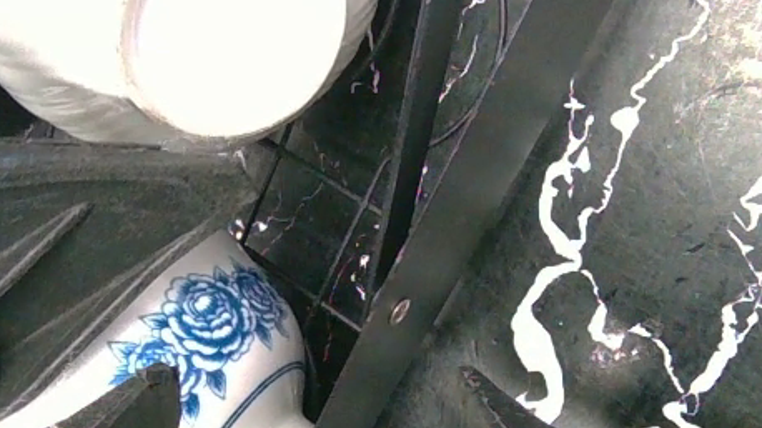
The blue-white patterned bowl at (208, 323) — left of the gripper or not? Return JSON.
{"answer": true}
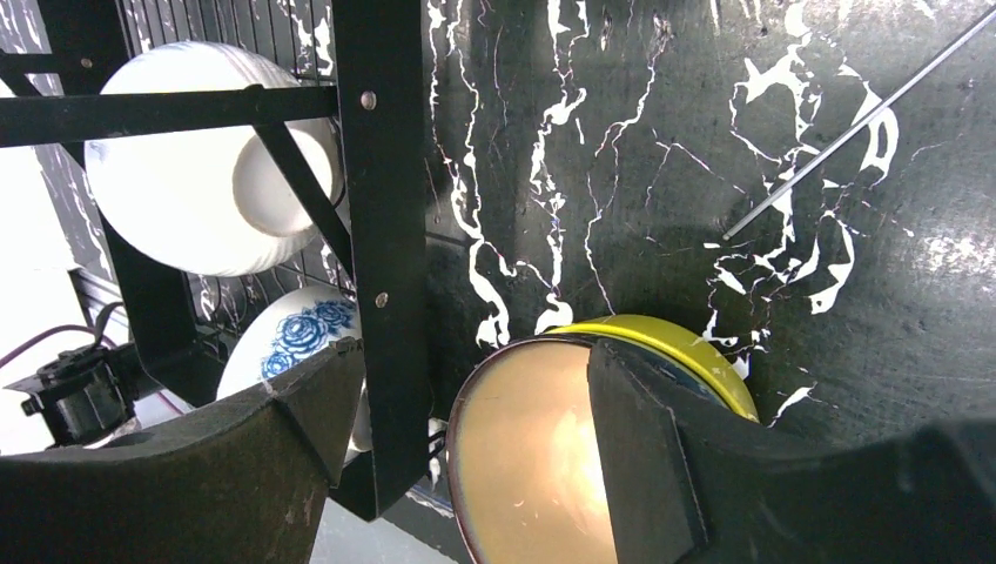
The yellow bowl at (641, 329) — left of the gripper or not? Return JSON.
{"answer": false}
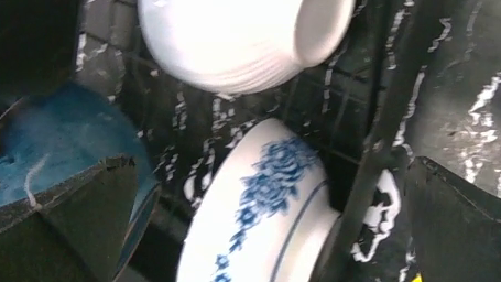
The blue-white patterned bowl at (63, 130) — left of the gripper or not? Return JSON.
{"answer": true}
